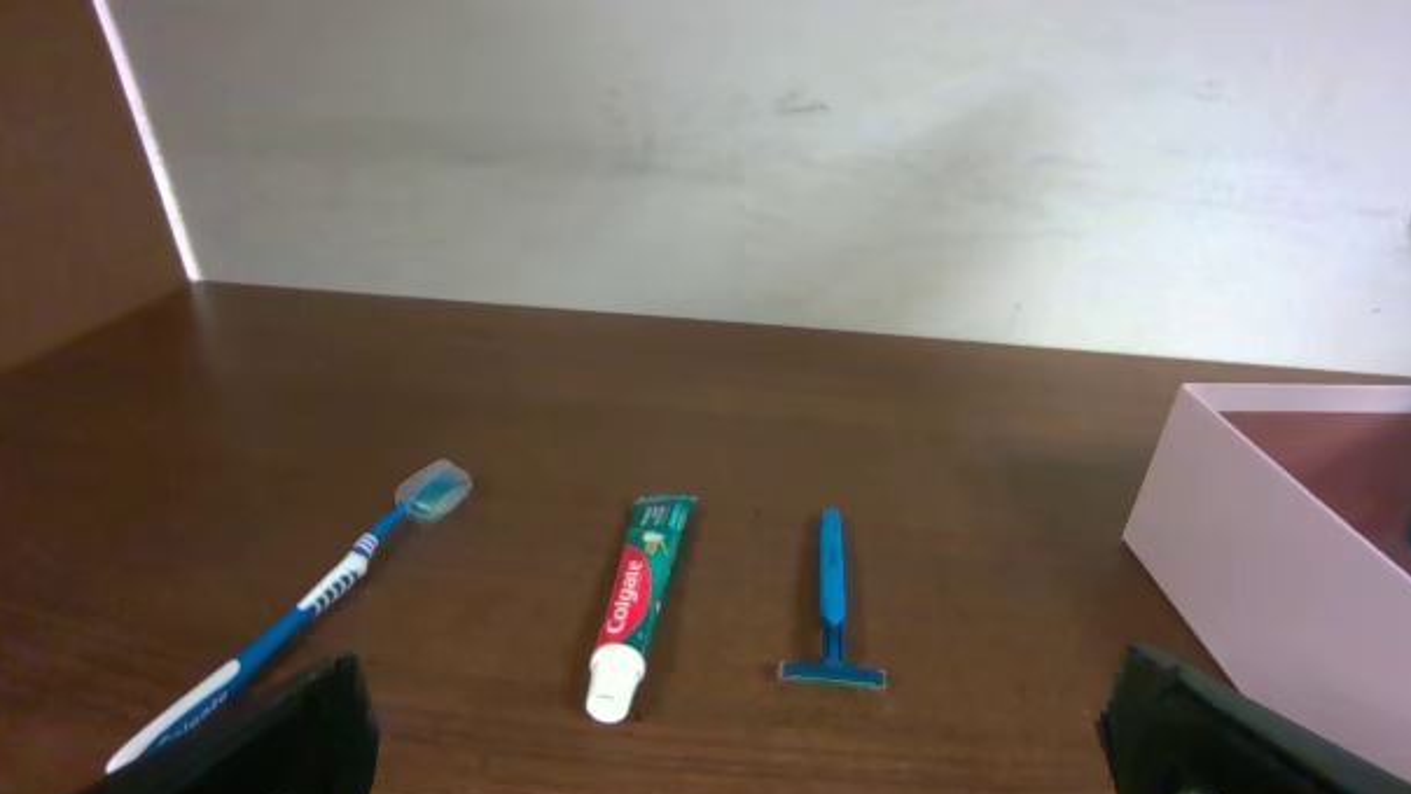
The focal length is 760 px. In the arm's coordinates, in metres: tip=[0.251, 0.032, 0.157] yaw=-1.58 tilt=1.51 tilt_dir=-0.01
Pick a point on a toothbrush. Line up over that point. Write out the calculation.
Toothbrush: at (435, 489)
Going straight down, the gripper lands: below the picture
Offset right in the picture ≈ -0.155 m
Offset up in the picture ≈ 0.260 m
Picture right, in the arm's axes = (cos(yaw), sin(yaw)) = (cos(-1.58), sin(-1.58)) = (-0.009, -1.000)
Picture up, in the arm's axes = (-sin(yaw), cos(yaw)) = (1.000, -0.009)
Move = offset right * picture right + offset up * picture up = -0.155 * (-0.009, -1.000) + 0.260 * (1.000, -0.009) = (0.261, 0.153) m
Goal = tip + move = (0.251, 0.032) + (0.261, 0.153) = (0.512, 0.185) m
Length of the move = sqrt(0.261^2 + 0.153^2) = 0.303 m
Lined up to begin with (within 0.02 m)? 0.303 >= 0.02, so no
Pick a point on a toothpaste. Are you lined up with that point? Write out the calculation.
Toothpaste: at (659, 512)
Going straight down, the gripper lands: below the picture
Offset right in the picture ≈ -0.036 m
Offset up in the picture ≈ 0.247 m
Picture right, in the arm's axes = (cos(yaw), sin(yaw)) = (cos(-1.58), sin(-1.58)) = (-0.009, -1.000)
Picture up, in the arm's axes = (-sin(yaw), cos(yaw)) = (1.000, -0.009)
Move = offset right * picture right + offset up * picture up = -0.036 * (-0.009, -1.000) + 0.247 * (1.000, -0.009) = (0.247, 0.034) m
Goal = tip + move = (0.251, 0.032) + (0.247, 0.034) = (0.498, 0.066) m
Length of the move = sqrt(0.247^2 + 0.034^2) = 0.249 m
Lined up (within 0.02 m)? 0.249 >= 0.02, so no
